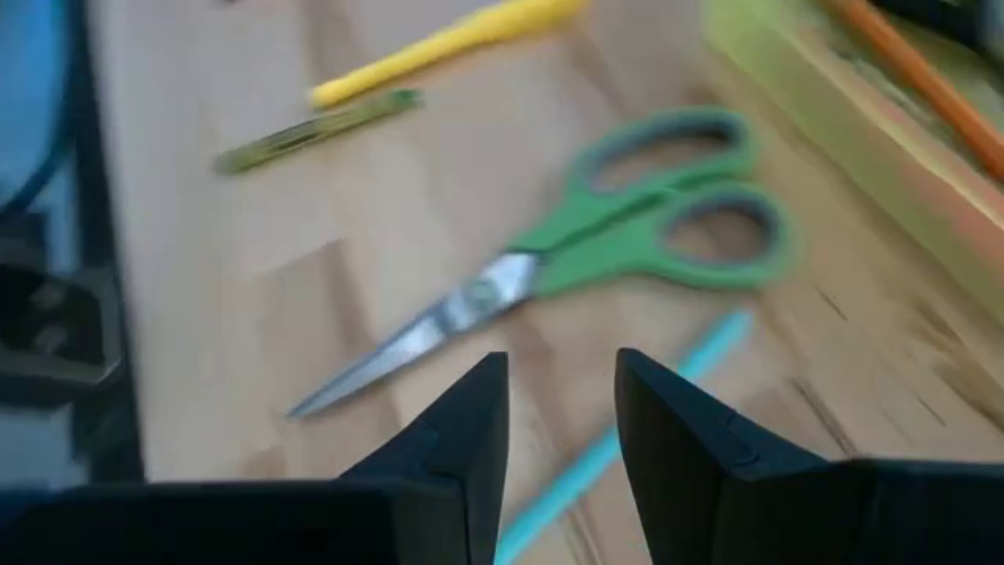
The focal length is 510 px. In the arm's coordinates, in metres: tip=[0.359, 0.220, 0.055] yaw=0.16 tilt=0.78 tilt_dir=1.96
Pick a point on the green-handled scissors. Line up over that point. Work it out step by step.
Green-handled scissors: at (598, 240)
Spot straight below the gripper: (585, 412)
Error right in the picture ≈ 0.008 m
Error up in the picture ≈ 0.060 m
Picture right, in the arm's axes = (cos(yaw), sin(yaw)) = (cos(0.16), sin(0.16)) = (0.987, 0.159)
Picture up, in the arm's axes = (-sin(yaw), cos(yaw)) = (-0.159, 0.987)
Move = error right * picture right + error up * picture up = 0.008 * (0.987, 0.159) + 0.060 * (-0.159, 0.987) = (-0.002, 0.060) m
Goal = tip + move = (0.359, 0.220) + (-0.002, 0.060) = (0.357, 0.280) m
Distance to move = sqrt((-0.002)^2 + 0.060^2) = 0.060 m
Already lined up (within 0.02 m)? 0.060 >= 0.02, so no
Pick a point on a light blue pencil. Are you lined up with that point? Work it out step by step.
Light blue pencil: at (706, 355)
Spot straight below the gripper: (585, 412)
Error right in the picture ≈ 0.040 m
Error up in the picture ≈ 0.018 m
Picture right, in the arm's axes = (cos(yaw), sin(yaw)) = (cos(0.16), sin(0.16)) = (0.987, 0.159)
Picture up, in the arm's axes = (-sin(yaw), cos(yaw)) = (-0.159, 0.987)
Move = error right * picture right + error up * picture up = 0.040 * (0.987, 0.159) + 0.018 * (-0.159, 0.987) = (0.037, 0.024) m
Goal = tip + move = (0.359, 0.220) + (0.037, 0.024) = (0.396, 0.244) m
Distance to move = sqrt(0.037^2 + 0.024^2) = 0.044 m
Lined up (within 0.02 m)? 0.044 >= 0.02, so no
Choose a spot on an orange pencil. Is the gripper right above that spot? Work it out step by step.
Orange pencil: at (907, 65)
Spot straight below the gripper: (585, 412)
Error right in the picture ≈ 0.125 m
Error up in the picture ≈ 0.123 m
Picture right, in the arm's axes = (cos(yaw), sin(yaw)) = (cos(0.16), sin(0.16)) = (0.987, 0.159)
Picture up, in the arm's axes = (-sin(yaw), cos(yaw)) = (-0.159, 0.987)
Move = error right * picture right + error up * picture up = 0.125 * (0.987, 0.159) + 0.123 * (-0.159, 0.987) = (0.104, 0.141) m
Goal = tip + move = (0.359, 0.220) + (0.104, 0.141) = (0.463, 0.361) m
Distance to move = sqrt(0.104^2 + 0.141^2) = 0.175 m
Lined up (within 0.02 m)? 0.175 >= 0.02, so no
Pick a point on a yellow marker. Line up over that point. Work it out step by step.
Yellow marker: at (482, 29)
Spot straight below the gripper: (585, 412)
Error right in the picture ≈ -0.037 m
Error up in the picture ≈ 0.168 m
Picture right, in the arm's axes = (cos(yaw), sin(yaw)) = (cos(0.16), sin(0.16)) = (0.987, 0.159)
Picture up, in the arm's axes = (-sin(yaw), cos(yaw)) = (-0.159, 0.987)
Move = error right * picture right + error up * picture up = -0.037 * (0.987, 0.159) + 0.168 * (-0.159, 0.987) = (-0.063, 0.160) m
Goal = tip + move = (0.359, 0.220) + (-0.063, 0.160) = (0.296, 0.380) m
Distance to move = sqrt((-0.063)^2 + 0.160^2) = 0.172 m
Already lined up (within 0.02 m)? 0.172 >= 0.02, so no
